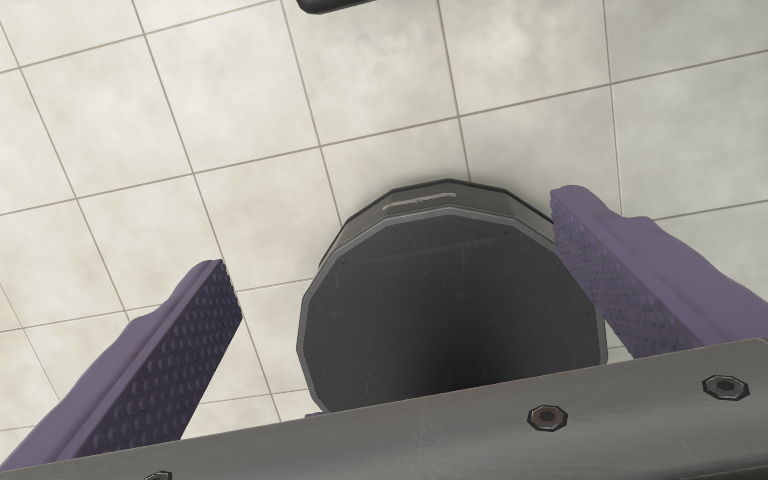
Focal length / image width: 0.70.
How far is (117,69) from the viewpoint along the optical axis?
115.9cm

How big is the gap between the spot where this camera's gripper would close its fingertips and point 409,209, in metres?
0.79

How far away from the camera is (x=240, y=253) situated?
4.218 feet

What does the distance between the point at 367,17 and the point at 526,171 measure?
17.72 inches

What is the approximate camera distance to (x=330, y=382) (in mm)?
1088

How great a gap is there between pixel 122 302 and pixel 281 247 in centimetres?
45.0

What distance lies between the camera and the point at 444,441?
0.07 meters

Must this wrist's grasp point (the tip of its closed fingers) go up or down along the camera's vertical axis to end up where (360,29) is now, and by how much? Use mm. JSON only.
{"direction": "up", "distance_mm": 423}

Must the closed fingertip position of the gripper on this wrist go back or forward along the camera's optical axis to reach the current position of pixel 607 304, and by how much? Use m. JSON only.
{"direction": "back", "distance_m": 0.047}

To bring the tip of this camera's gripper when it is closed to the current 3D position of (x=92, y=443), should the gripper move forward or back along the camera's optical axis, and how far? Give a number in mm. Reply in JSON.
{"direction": "back", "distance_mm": 81}

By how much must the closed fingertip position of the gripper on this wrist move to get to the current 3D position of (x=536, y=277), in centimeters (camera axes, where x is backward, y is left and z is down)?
(-78.0, -26.8, 6.1)

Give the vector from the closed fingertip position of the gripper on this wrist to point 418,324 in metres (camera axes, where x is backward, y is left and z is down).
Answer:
(-0.836, -0.063, 0.152)

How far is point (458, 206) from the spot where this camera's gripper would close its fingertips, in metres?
0.77

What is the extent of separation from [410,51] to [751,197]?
761 mm

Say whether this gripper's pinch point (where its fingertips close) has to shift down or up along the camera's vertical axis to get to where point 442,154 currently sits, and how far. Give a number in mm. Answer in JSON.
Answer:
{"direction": "up", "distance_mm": 187}

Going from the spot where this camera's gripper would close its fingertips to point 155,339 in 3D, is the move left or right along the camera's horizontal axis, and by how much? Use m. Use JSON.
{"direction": "left", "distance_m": 0.059}

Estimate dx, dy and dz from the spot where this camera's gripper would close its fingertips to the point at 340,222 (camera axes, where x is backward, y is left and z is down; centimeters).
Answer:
(-104.7, 10.0, -4.5)

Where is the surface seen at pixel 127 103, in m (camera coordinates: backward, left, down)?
(-1.183, 0.556, -0.296)

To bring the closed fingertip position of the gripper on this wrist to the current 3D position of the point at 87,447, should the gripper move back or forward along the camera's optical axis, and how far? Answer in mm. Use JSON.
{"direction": "back", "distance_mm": 82}

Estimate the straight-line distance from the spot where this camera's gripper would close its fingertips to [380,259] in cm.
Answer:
79.6
